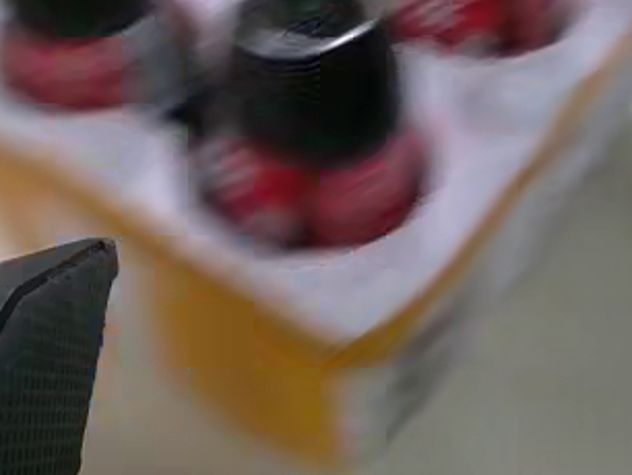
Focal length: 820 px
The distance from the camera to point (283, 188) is 7.0 inches.
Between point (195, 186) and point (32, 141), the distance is 1.8 inches.
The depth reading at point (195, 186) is 7.5 inches.
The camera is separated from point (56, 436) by 3.2 inches.
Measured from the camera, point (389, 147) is 7.1 inches away.
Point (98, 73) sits 8.1 inches from the camera.
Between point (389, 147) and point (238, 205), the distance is 1.4 inches.
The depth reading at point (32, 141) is 8.0 inches.
